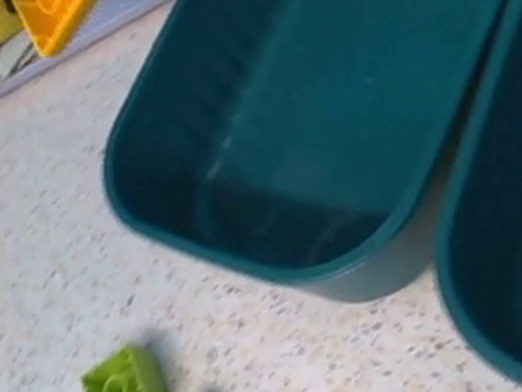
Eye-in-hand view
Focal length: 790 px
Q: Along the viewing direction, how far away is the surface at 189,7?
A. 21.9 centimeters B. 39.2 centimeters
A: B
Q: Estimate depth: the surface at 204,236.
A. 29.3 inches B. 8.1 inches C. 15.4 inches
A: C
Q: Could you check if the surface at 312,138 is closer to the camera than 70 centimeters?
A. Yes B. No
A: A
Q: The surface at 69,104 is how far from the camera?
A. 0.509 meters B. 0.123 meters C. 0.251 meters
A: A
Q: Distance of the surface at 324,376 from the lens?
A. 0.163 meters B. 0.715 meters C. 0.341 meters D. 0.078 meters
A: C
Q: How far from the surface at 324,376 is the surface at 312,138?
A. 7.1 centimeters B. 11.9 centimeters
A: B
